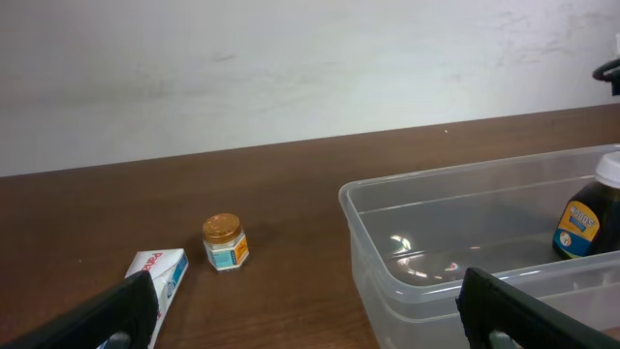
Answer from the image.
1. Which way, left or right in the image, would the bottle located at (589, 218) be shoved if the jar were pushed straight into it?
Right
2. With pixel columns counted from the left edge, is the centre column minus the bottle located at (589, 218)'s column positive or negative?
Negative
